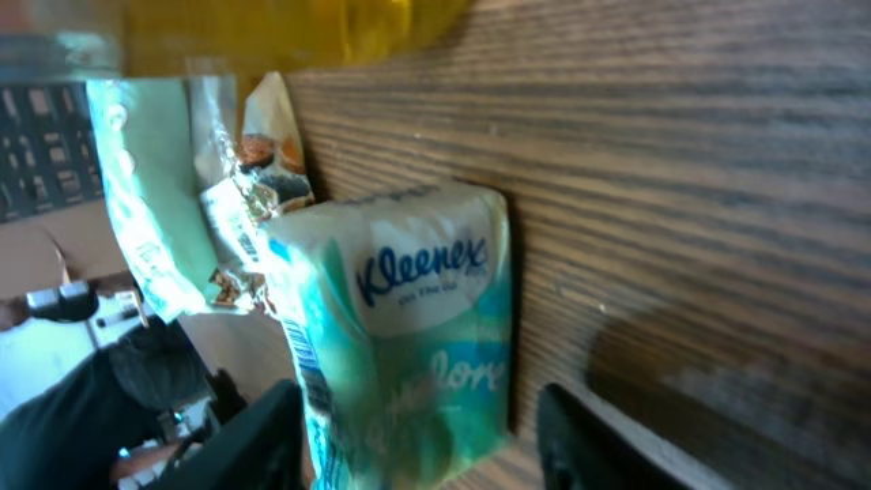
To get to the grey basket near (49, 170) in this view, which way must the bottle near (289, 45) slide, left or right? left
The grey basket near (49, 170) is staying where it is; to get the bottle near (289, 45) there, must it go farther from the camera or closer to it? farther
